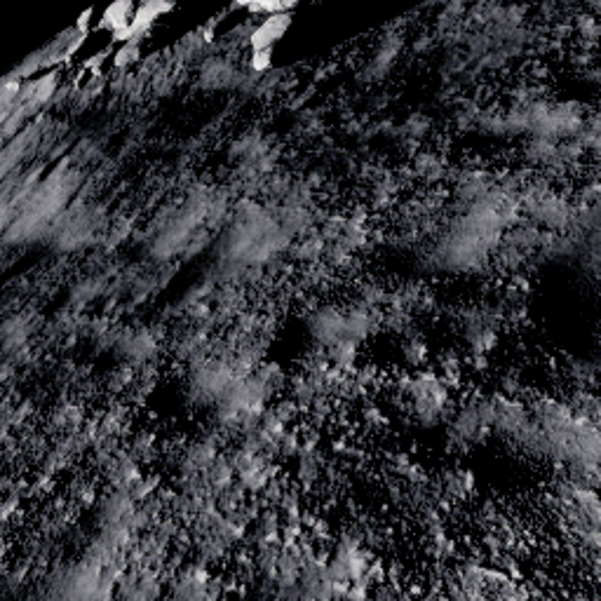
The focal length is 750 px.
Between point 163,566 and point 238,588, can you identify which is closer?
point 238,588

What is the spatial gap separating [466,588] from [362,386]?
1851 millimetres

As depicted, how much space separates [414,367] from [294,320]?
148 centimetres

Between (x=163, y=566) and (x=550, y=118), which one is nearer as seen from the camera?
(x=163, y=566)

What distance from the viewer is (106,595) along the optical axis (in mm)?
3906

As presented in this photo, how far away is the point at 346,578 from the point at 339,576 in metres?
0.04

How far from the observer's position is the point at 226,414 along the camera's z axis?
5.16 m

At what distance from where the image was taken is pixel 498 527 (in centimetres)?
339

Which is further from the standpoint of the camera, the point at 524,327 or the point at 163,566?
the point at 524,327

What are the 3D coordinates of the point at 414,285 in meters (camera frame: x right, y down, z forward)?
(0.81, -0.07, 5.78)

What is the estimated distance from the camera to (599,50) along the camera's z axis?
8.68 m

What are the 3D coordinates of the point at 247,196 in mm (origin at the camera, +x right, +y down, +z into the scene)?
(-662, -1149, 9131)

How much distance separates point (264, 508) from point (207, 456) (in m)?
0.81

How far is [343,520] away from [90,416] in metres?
2.92

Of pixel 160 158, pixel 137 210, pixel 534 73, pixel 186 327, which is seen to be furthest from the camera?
pixel 160 158

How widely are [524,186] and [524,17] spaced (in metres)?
4.88

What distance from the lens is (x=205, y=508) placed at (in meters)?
4.29

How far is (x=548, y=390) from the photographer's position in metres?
4.13

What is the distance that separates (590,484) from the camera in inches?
135

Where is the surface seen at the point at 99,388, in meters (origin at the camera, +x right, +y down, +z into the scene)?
(-1.75, 0.78, 6.35)

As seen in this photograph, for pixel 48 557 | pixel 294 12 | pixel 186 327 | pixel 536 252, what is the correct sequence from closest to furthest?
pixel 48 557, pixel 536 252, pixel 186 327, pixel 294 12

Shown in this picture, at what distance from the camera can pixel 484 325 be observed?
4939mm

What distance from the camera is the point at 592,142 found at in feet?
22.1
